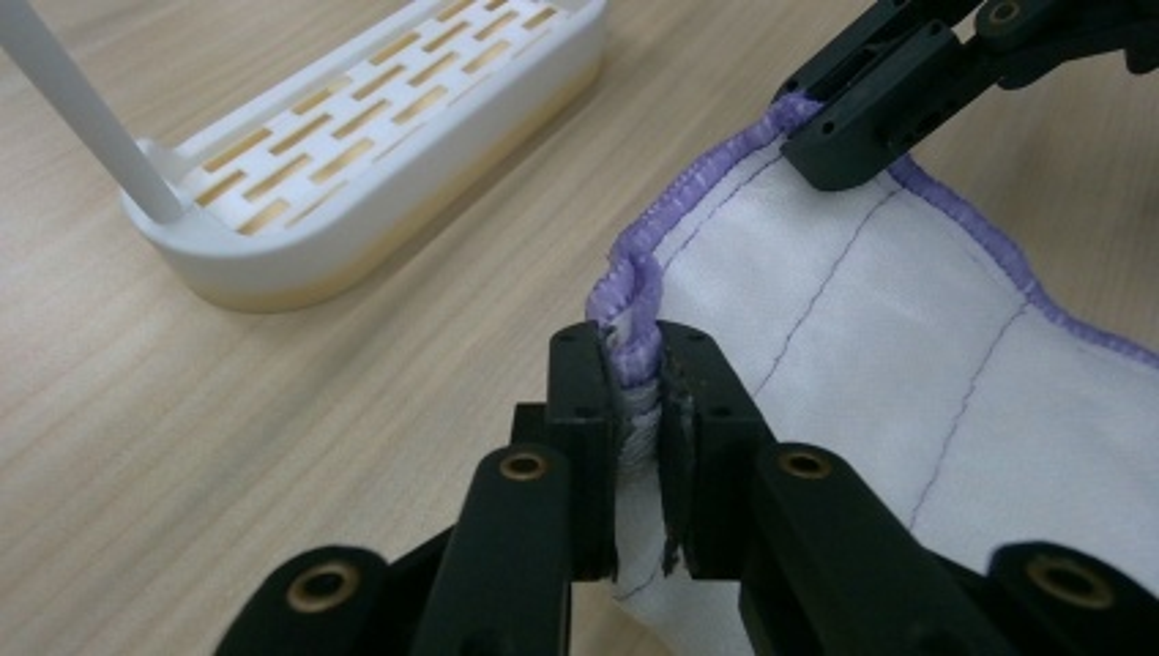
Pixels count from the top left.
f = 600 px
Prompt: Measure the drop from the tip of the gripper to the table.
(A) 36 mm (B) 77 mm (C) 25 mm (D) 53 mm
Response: A

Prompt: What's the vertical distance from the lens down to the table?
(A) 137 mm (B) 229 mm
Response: A

